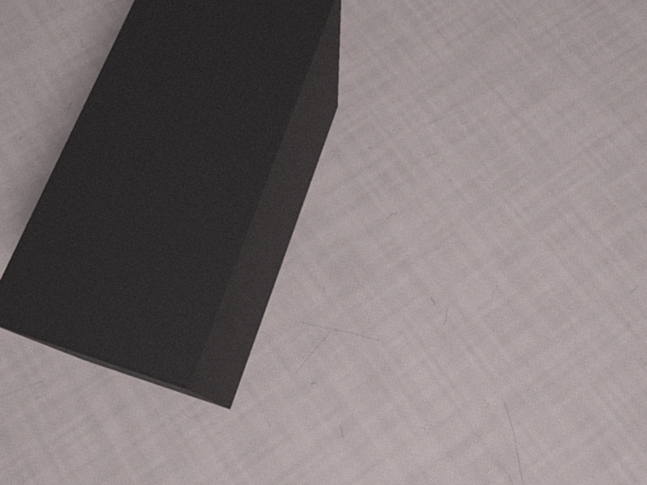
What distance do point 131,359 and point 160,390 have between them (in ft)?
0.24

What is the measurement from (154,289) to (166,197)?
0.02m

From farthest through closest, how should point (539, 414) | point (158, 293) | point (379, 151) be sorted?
point (379, 151) > point (539, 414) > point (158, 293)

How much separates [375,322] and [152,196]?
9.6cm

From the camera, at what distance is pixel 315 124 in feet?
0.71

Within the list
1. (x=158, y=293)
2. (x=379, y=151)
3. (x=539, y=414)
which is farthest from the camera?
(x=379, y=151)

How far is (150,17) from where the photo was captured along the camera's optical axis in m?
0.18

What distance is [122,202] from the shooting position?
0.549 feet

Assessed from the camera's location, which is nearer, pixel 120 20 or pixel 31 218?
pixel 31 218

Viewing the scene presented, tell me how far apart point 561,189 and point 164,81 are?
14.7cm

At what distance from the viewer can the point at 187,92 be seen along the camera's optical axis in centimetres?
17.6

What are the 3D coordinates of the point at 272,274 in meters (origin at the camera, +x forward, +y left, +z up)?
(0.222, 0.017, -0.010)

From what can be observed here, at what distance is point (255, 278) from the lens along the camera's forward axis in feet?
0.64

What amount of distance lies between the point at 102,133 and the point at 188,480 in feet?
0.37

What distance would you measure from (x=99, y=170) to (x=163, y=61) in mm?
34

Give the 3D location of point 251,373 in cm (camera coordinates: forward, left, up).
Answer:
(22.7, 2.4, -4.4)

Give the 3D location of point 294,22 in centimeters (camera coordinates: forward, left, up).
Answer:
(18.3, 0.8, 5.9)

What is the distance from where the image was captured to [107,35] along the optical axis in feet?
0.87

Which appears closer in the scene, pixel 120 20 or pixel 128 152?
pixel 128 152

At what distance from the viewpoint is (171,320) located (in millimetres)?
158

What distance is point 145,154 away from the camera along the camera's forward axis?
0.17 metres

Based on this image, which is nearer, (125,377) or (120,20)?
(125,377)

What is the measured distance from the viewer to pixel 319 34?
182 millimetres
